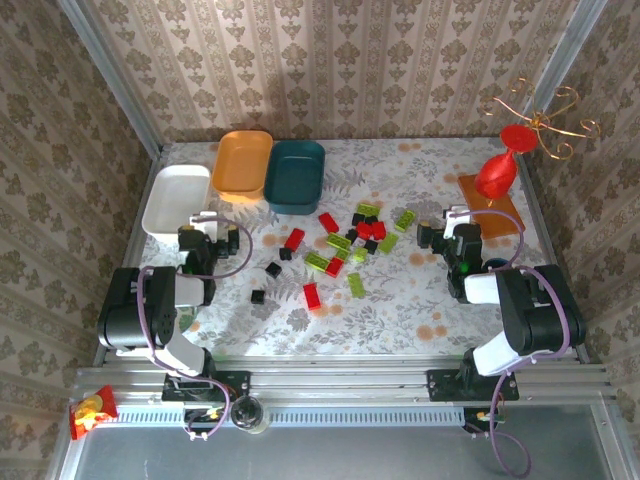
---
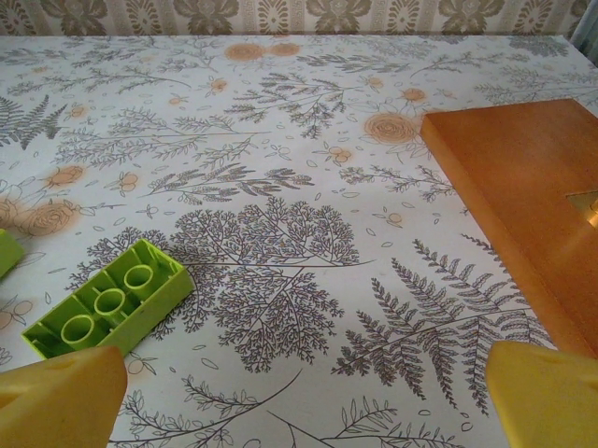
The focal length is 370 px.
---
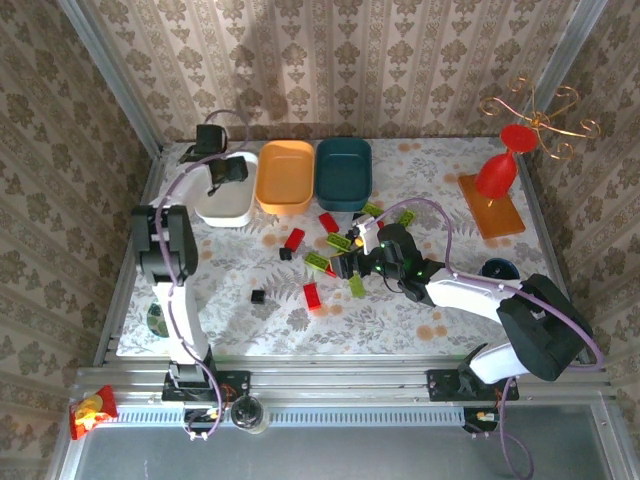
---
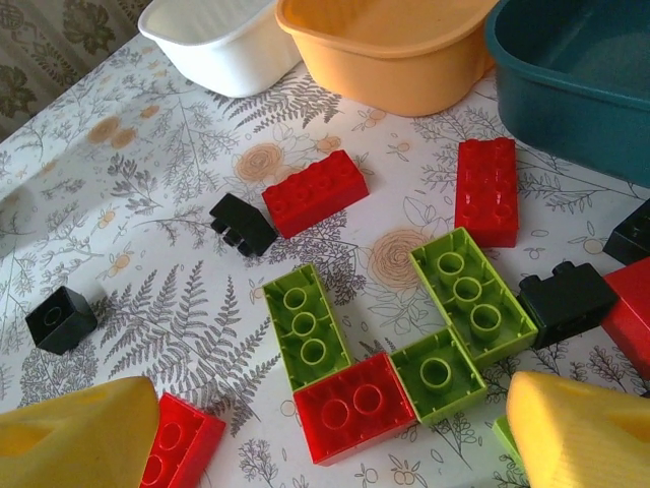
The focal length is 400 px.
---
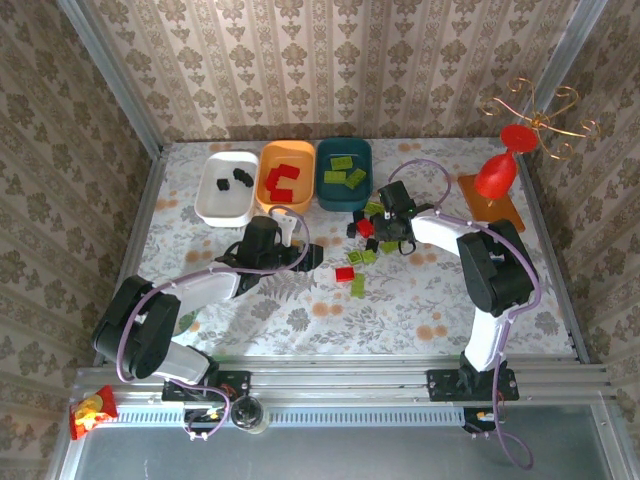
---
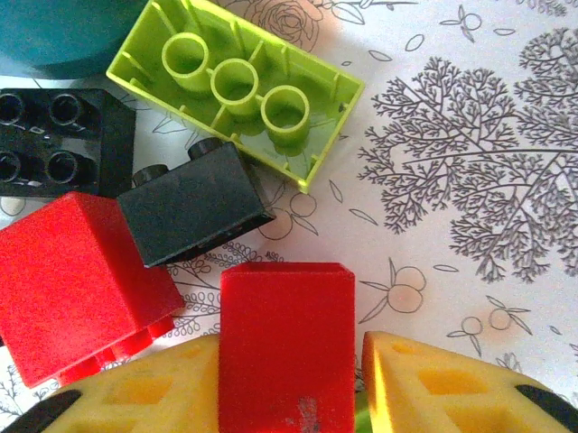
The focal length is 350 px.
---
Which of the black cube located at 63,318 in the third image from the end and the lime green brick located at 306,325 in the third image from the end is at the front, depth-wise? the lime green brick
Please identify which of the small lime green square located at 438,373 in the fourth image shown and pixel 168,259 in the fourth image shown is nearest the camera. the small lime green square located at 438,373 in the fourth image shown
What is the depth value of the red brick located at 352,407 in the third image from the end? ~17.8cm
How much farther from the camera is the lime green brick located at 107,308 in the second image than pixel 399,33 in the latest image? 4.9cm
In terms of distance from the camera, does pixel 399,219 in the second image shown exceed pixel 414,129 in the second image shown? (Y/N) N
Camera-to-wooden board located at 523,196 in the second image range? ~21.3cm
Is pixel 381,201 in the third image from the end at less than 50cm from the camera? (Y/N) Y
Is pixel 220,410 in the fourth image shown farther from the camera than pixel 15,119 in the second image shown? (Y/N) N
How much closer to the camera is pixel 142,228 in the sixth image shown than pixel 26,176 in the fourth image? 32.7cm
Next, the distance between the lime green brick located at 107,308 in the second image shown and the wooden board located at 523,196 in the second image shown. ~23.1cm
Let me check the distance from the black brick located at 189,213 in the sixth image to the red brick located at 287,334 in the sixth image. ~3.6cm
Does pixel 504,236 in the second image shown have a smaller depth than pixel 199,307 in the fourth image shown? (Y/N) Y
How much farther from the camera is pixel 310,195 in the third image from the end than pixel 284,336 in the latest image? 17.2cm
